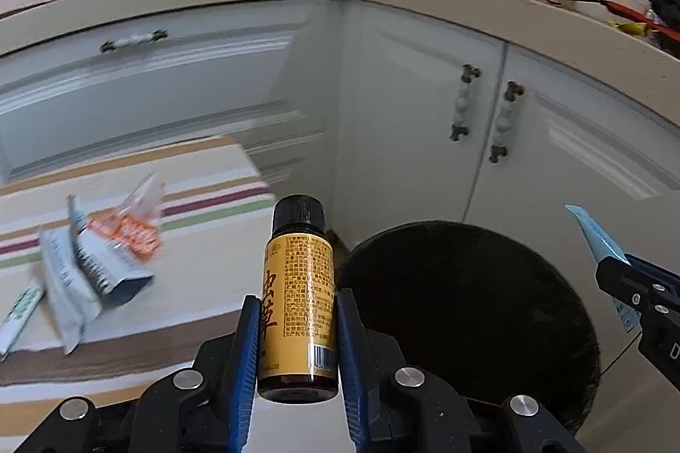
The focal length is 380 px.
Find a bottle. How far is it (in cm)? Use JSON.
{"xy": [300, 292], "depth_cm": 11.3}
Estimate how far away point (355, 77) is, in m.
0.75
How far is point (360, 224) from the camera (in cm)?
91.2
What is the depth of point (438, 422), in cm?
6.1
